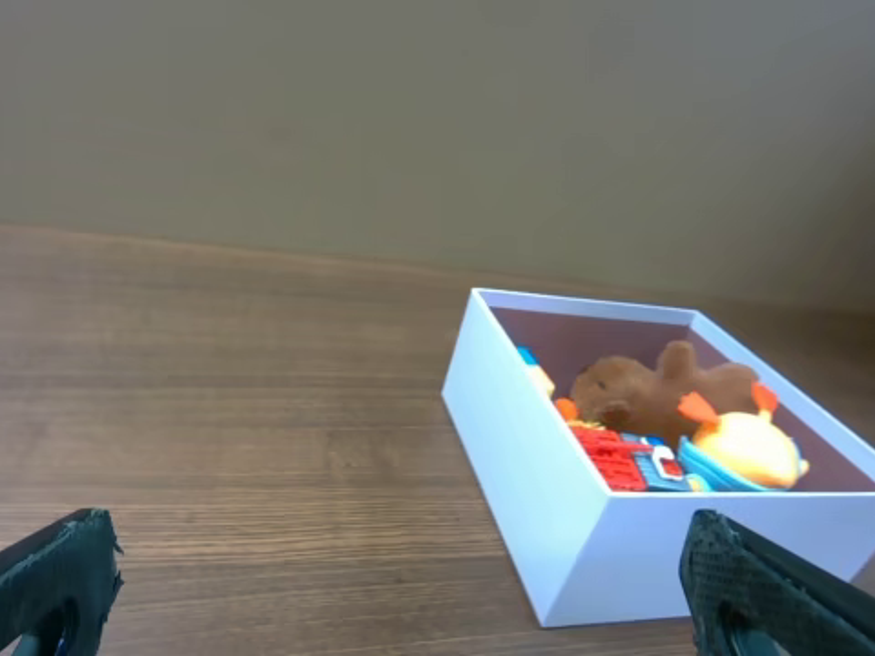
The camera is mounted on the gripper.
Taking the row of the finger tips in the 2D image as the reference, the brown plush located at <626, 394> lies above it.
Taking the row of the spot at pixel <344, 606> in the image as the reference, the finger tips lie above it.
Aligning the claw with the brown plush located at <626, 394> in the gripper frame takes 14.2 centimetres to the right and 13.1 centimetres down.
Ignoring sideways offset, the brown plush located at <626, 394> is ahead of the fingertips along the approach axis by 25.0 centimetres.
